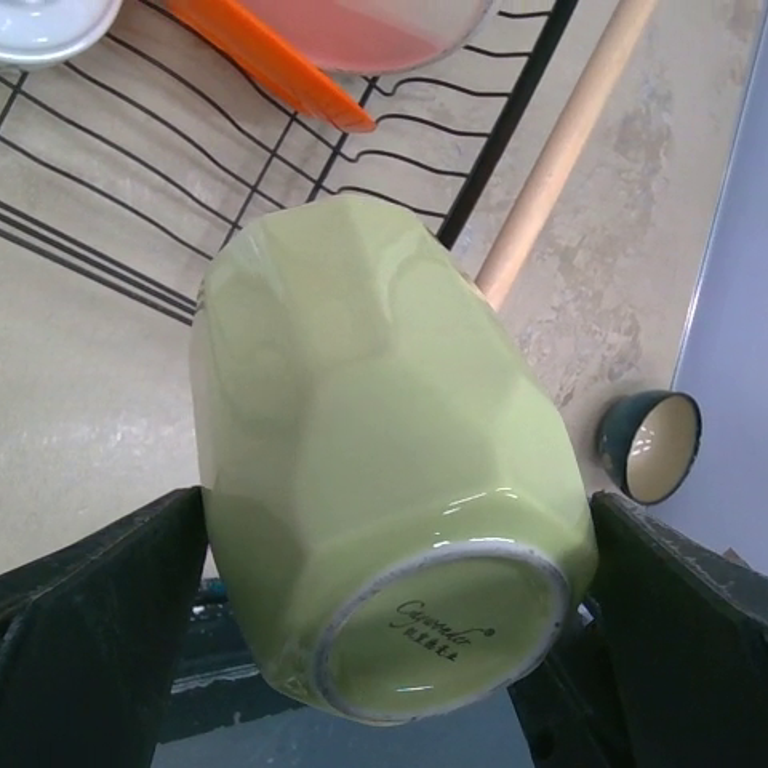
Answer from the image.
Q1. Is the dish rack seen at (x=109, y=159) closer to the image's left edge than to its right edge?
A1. yes

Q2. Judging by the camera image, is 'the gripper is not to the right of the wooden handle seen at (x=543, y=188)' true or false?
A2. true

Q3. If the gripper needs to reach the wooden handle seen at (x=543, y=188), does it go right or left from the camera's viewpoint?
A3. right

